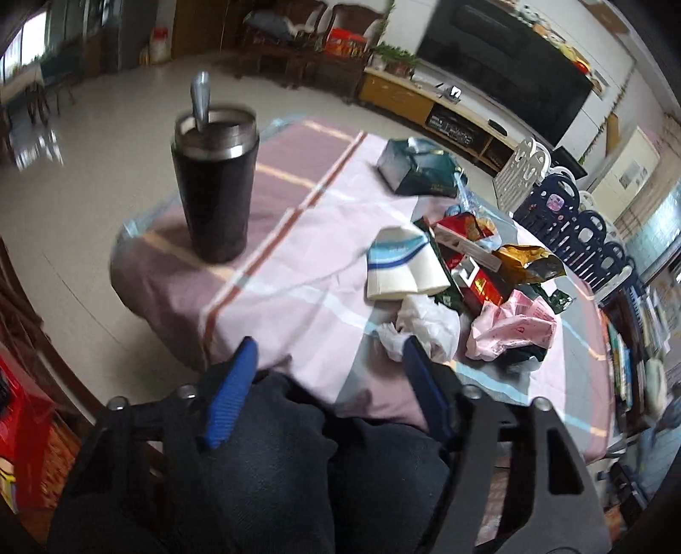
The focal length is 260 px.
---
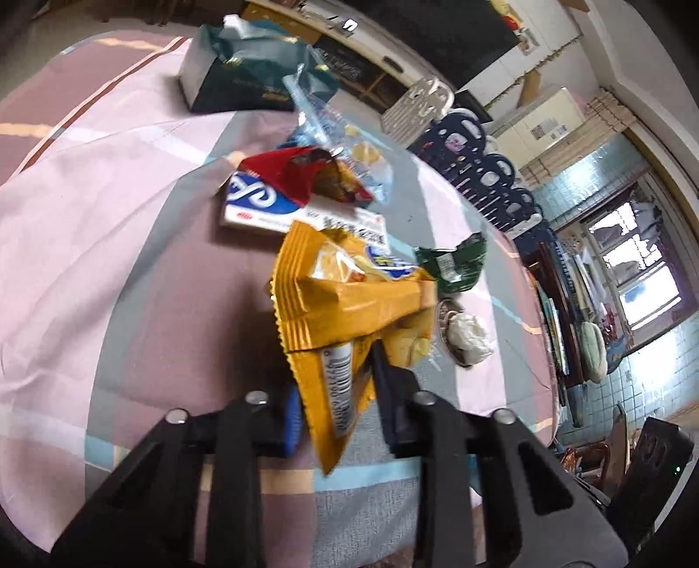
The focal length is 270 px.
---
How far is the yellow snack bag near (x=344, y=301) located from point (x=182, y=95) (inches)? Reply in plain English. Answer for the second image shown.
I get 10.1 inches.
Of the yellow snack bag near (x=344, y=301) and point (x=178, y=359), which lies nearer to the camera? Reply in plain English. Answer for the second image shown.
Pretty sure it's the yellow snack bag near (x=344, y=301).
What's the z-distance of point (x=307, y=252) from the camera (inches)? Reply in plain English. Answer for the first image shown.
About 12.0 inches from the camera.
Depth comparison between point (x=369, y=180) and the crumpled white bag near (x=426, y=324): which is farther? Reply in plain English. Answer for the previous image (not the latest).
Farther: point (x=369, y=180)
